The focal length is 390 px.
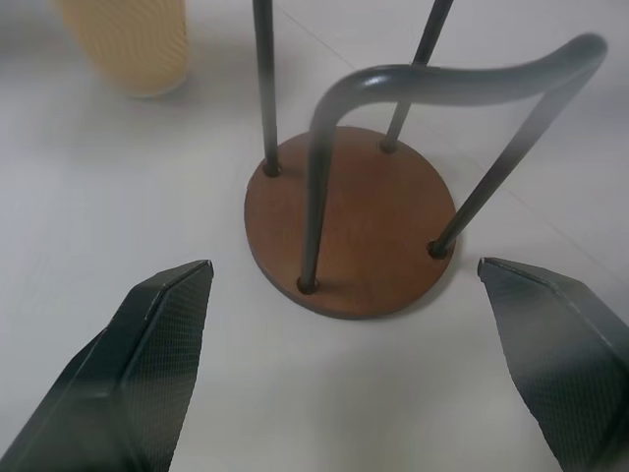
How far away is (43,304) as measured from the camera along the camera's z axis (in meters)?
0.172

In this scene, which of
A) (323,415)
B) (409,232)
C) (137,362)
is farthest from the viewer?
(409,232)

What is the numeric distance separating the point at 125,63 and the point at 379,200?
15.4cm

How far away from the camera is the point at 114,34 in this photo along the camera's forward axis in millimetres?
188

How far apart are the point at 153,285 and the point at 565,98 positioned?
10.6cm

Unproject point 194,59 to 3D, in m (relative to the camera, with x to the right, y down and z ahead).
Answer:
(-0.073, -0.113, 0.245)

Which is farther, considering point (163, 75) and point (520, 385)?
point (163, 75)

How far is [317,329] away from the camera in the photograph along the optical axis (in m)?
0.177

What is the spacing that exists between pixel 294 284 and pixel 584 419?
12.6cm

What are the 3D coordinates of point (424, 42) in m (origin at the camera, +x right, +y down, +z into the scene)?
(0.048, -0.081, 0.161)

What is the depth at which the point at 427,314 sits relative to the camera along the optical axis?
18.3cm

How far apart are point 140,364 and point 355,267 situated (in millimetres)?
133

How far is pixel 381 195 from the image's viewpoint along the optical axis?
0.205 m

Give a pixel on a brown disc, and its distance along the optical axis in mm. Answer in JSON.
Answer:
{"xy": [350, 231], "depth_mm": 193}

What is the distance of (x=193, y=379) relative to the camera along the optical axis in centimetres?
8.3

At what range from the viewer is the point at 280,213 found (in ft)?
0.636

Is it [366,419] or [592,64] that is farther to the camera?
[366,419]

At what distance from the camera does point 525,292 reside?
8.1 cm
